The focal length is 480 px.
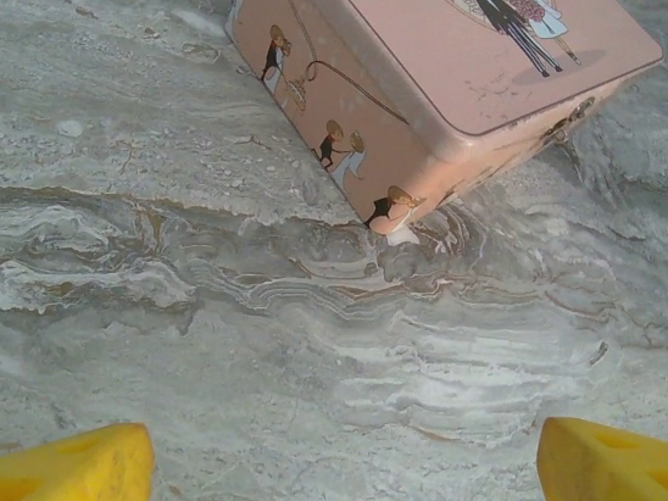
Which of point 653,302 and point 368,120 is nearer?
point 368,120

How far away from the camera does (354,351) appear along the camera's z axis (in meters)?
0.233

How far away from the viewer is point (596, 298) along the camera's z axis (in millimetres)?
325

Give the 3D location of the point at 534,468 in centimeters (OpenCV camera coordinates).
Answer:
(10.4, 11.3, 24.3)

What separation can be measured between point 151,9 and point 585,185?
33.6cm

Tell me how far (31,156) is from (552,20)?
29.1cm

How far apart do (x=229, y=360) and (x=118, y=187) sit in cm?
9.7

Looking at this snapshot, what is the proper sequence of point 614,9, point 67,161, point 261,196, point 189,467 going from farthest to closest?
point 614,9
point 261,196
point 67,161
point 189,467

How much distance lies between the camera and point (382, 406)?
8.89 inches

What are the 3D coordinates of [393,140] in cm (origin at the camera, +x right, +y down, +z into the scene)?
(2.7, -5.1, 22.5)

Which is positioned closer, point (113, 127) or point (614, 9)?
point (113, 127)

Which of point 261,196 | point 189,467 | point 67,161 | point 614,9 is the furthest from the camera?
point 614,9

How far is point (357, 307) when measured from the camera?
0.807 feet

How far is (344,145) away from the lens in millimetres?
254

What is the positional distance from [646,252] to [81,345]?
0.394 meters

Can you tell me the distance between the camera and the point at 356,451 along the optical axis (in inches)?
8.30

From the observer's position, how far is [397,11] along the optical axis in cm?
22.4

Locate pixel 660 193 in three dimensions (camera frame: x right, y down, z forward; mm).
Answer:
(288, -50, 424)

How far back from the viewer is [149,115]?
249 millimetres

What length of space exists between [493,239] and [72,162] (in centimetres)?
24.4

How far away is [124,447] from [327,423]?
0.458 ft

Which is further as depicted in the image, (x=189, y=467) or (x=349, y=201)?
(x=349, y=201)

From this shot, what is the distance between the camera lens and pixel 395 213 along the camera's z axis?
0.252m
